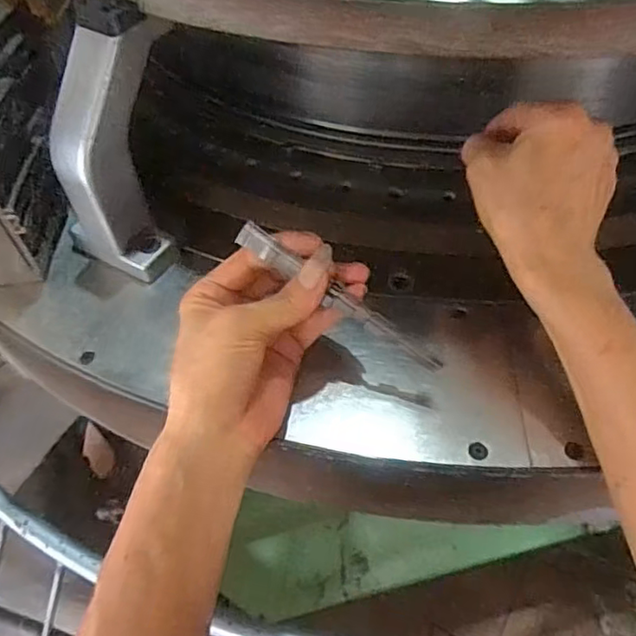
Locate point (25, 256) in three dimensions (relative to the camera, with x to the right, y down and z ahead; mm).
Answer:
(-203, -43, 422)

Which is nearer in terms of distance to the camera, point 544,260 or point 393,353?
point 544,260

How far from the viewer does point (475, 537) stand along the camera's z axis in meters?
1.209

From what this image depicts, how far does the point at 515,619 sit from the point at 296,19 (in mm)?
1425

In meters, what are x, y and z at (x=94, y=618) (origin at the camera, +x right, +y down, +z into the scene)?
(-0.112, 0.151, 0.310)

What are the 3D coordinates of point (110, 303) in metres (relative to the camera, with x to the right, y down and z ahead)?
(-0.146, -0.011, 0.426)

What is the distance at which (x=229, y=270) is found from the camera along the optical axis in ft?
1.158

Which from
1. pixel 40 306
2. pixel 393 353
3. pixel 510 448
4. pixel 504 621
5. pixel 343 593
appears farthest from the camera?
pixel 504 621

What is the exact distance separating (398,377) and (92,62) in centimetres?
26.5

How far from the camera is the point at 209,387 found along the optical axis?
0.319m

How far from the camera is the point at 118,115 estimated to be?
1.229ft

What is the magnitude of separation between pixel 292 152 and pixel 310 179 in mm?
33

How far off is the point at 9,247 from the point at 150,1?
7.54 inches

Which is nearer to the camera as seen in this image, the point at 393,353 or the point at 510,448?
the point at 510,448

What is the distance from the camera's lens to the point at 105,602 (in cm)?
30.9

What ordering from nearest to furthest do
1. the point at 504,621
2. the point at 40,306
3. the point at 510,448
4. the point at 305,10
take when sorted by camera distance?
the point at 305,10, the point at 510,448, the point at 40,306, the point at 504,621

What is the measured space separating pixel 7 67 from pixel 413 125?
11.89 inches

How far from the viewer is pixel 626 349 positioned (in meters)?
0.301

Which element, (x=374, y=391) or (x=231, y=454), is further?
(x=374, y=391)

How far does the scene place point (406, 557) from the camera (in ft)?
4.005

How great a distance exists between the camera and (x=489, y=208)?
1.132 ft

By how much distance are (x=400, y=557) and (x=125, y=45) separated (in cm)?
111.9

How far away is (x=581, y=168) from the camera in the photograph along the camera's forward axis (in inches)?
12.95
